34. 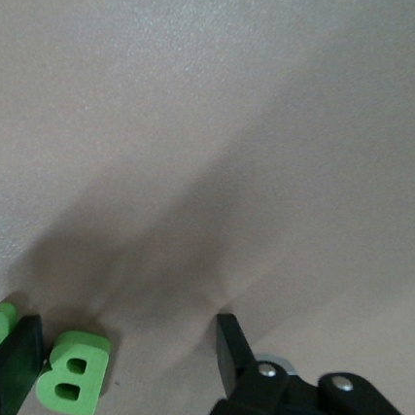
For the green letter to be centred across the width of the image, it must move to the right.
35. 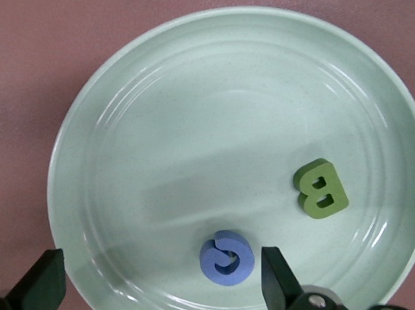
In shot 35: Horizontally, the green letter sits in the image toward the right.
